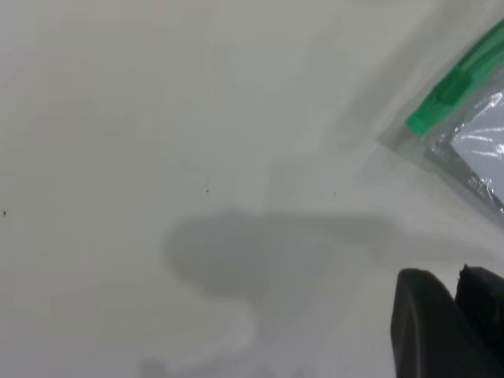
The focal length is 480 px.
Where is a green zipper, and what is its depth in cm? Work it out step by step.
Location: (483, 58)
Edges: (452, 69), (473, 90)
Size in pixels = √((473 − 452)² + (90 − 69)²) = 30 px
Physical size ≈ 1.2 cm
Distance from the camera = focal length × physical size / size in pixels = 480 × 1.2 / 30 = 19.2 cm
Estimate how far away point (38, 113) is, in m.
0.217
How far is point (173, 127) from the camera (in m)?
0.216
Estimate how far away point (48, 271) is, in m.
0.209
